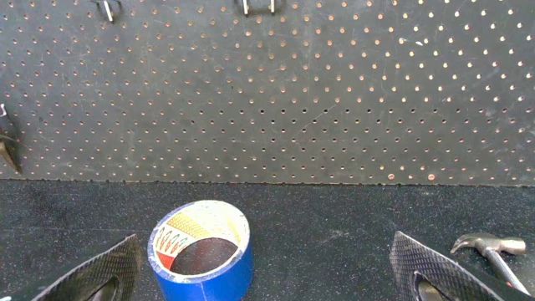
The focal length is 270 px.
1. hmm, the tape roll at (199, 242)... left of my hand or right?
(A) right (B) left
(B) left
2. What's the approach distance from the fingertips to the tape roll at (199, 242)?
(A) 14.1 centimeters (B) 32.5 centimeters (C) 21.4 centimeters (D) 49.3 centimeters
(A) 14.1 centimeters
